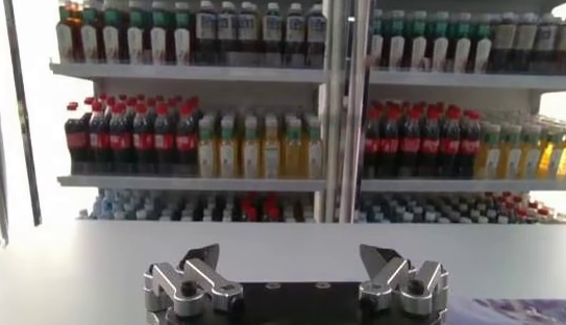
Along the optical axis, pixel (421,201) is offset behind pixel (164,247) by 876mm.
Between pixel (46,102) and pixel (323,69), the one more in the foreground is pixel (323,69).
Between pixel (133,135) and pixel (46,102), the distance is 857mm.
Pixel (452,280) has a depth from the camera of 469mm.
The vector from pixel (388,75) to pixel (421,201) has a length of 562mm.
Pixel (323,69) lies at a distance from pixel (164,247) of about 824mm.
